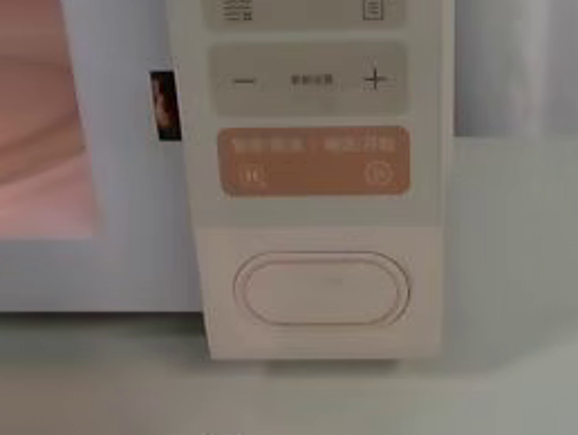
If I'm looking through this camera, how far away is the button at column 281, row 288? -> 294mm.
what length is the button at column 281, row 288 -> 58mm.
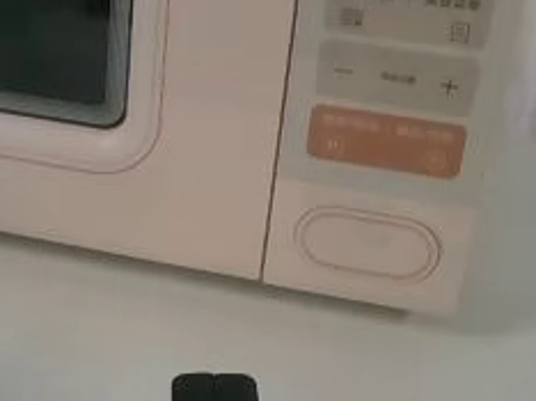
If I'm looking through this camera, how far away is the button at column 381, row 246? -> 368mm.
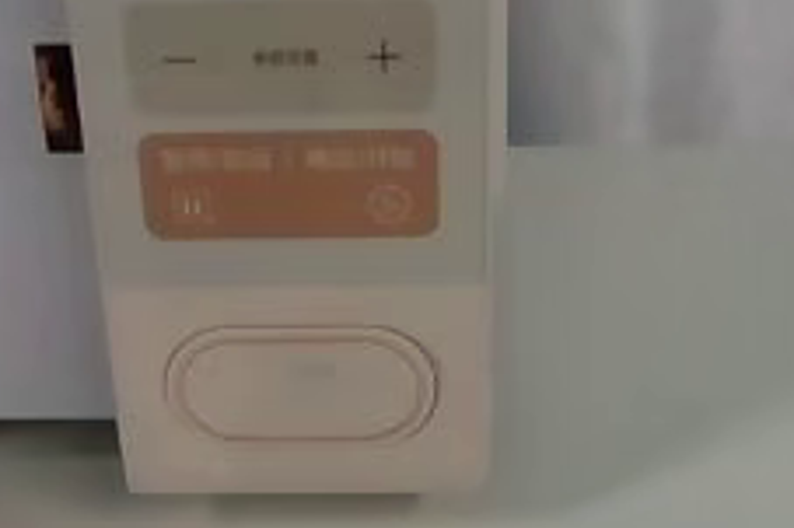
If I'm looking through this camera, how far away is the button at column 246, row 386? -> 295mm.
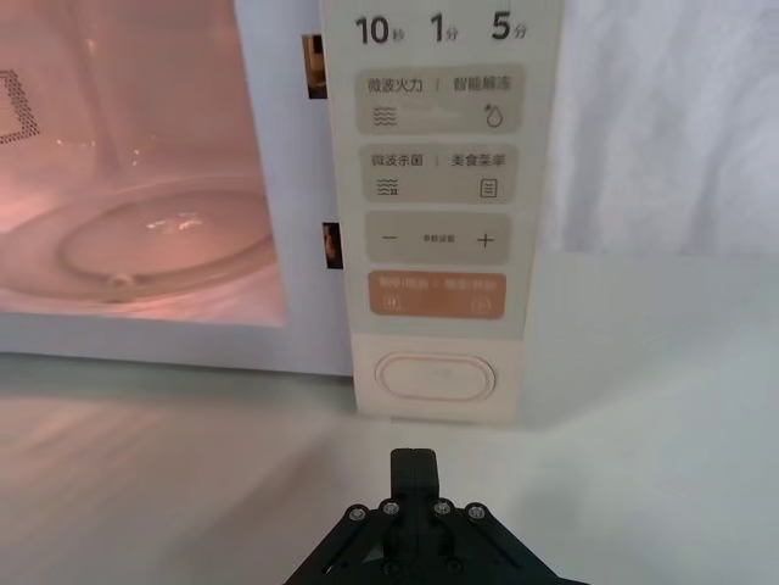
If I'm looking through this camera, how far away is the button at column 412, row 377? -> 236mm.
